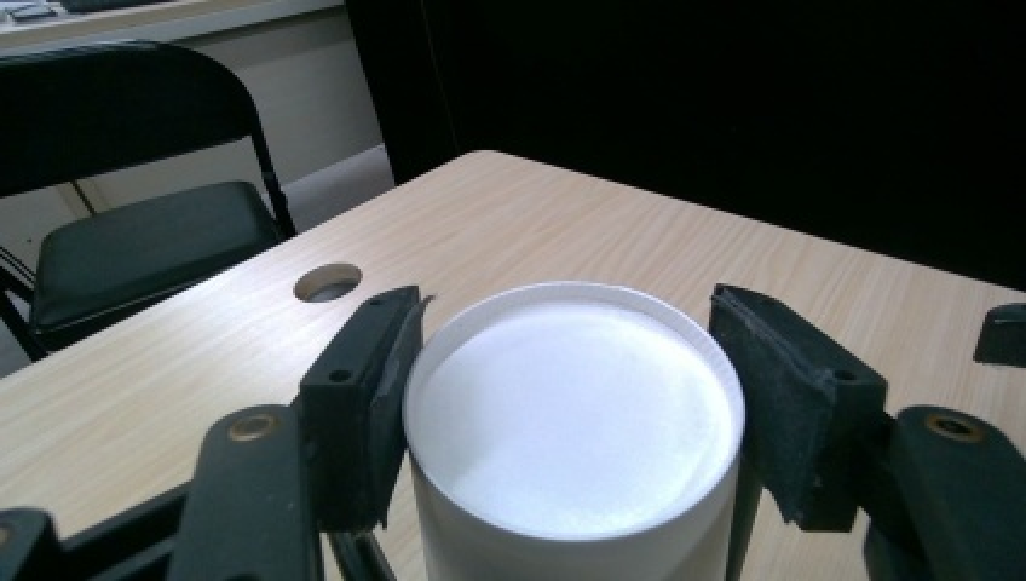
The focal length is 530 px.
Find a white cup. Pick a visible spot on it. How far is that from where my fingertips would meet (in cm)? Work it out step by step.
Where the fingertips would meet: at (558, 325), depth: about 11.4 cm
White cup: at (574, 405), depth: about 8.3 cm
Ahead = object depth - fingertip depth = 8.3 - 11.4 = -3.1 cm
Right of the fingertips: about 0.0 cm
Down from the fingertips: about 1.1 cm
Distance = sqrt(ahead^2 + right^2 + down^2) = sqrt((-3.1)^2 + 0.0^2 + 1.1^2) = 3.3 cm
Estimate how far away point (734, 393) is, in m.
0.08
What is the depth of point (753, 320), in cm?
8.8
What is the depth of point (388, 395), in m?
0.08
